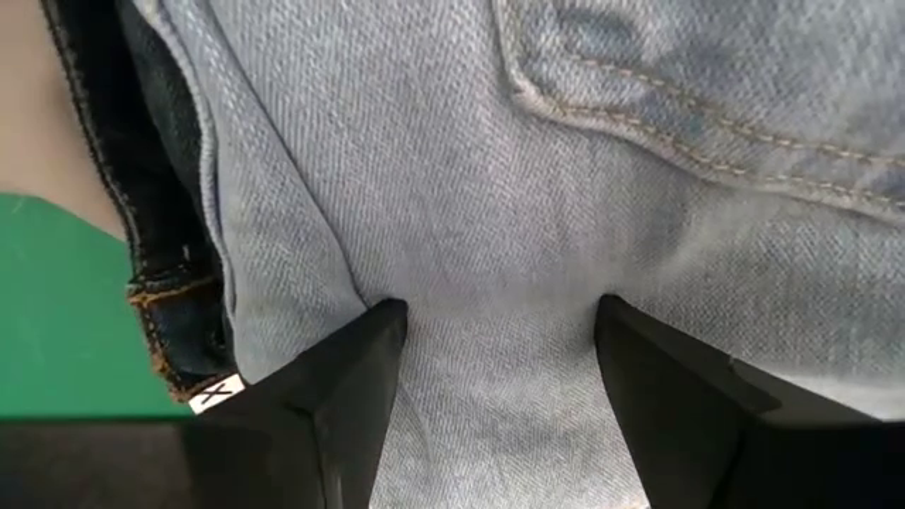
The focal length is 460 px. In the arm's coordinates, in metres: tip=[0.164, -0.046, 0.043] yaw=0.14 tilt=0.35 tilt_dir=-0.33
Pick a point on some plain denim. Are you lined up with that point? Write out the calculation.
Plain denim: pixel (494, 255)
Spot straight below the gripper: (495, 331)
Offset right in the image ~ -0.001 m
Offset up in the image ~ 0.021 m
Image right, in the arm's axes = (cos(yaw), sin(yaw)) = (cos(0.14), sin(0.14)) = (0.990, 0.140)
Image up, in the arm's axes = (-sin(yaw), cos(yaw)) = (-0.140, 0.990)
Move = offset right * image right + offset up * image up = -0.001 * (0.990, 0.140) + 0.021 * (-0.140, 0.990) = (-0.004, 0.021) m
New position = tip + move = (0.164, -0.046) + (-0.004, 0.021) = (0.160, -0.025) m
Distance to move = sqrt((-0.004)**2 + 0.021**2) = 0.021 m
Lined up (within 0.02 m)? 0.021 >= 0.02, so no
